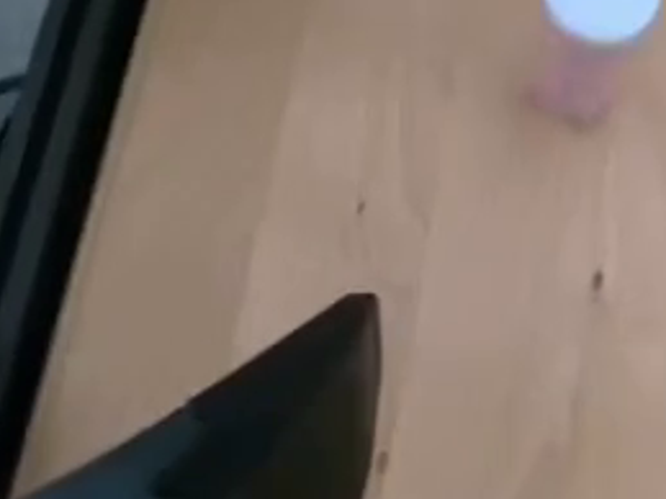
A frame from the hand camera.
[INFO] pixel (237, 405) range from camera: 77mm
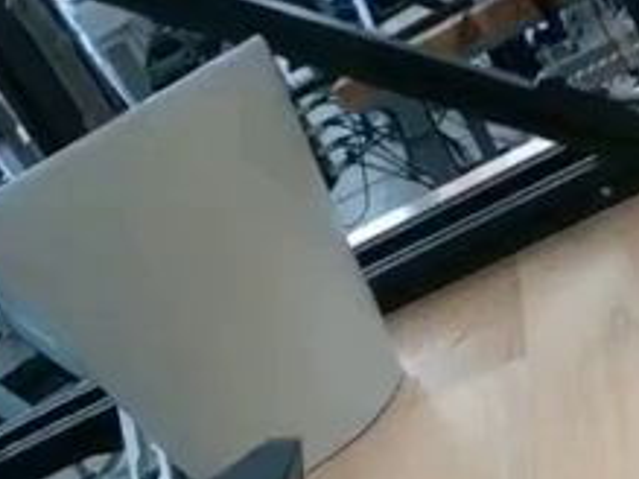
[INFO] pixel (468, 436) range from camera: 299mm
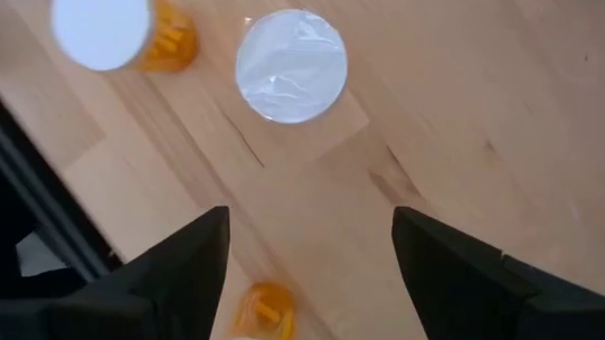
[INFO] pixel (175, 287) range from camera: 62mm
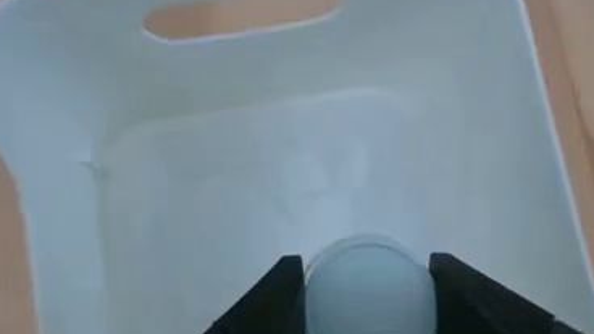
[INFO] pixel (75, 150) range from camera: 180mm
